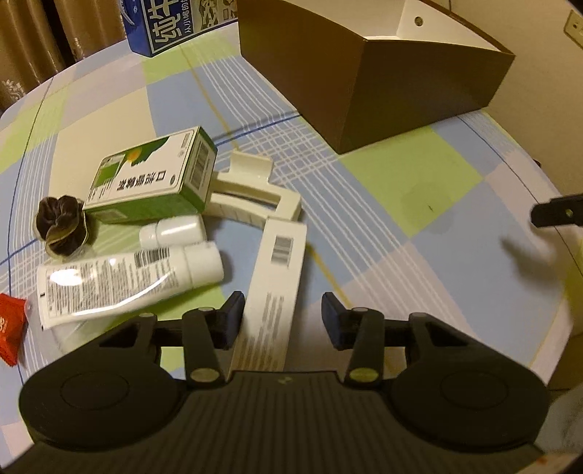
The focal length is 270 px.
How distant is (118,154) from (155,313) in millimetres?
134

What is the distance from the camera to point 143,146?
7.21 inches

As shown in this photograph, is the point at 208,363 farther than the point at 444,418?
Yes

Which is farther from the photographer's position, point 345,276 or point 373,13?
point 373,13

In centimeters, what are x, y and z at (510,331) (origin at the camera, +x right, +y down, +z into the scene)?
(19.7, 8.5, 16.9)

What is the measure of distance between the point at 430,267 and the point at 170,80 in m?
0.38

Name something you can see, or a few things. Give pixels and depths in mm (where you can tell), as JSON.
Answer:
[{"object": "white tube", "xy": [126, 281], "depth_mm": 149}, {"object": "long white box", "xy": [277, 284], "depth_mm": 146}, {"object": "green-and-white carton", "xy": [153, 182], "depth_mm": 162}, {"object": "dark scrunchie", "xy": [61, 225], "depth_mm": 168}, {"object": "cream plastic holder", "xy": [251, 193], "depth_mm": 196}, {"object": "red packet", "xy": [11, 334]}]

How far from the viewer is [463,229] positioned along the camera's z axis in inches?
8.50

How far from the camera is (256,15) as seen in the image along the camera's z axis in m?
0.24

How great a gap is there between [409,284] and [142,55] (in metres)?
0.51

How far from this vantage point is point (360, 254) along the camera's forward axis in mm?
201

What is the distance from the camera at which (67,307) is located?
12.9cm

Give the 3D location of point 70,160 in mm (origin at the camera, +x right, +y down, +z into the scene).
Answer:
(-254, -87, 236)

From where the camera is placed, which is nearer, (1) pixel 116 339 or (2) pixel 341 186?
(1) pixel 116 339

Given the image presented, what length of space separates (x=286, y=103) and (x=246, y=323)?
24.5 cm

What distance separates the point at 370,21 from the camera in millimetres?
368

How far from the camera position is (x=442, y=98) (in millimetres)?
243

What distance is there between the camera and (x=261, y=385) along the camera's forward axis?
5.8cm
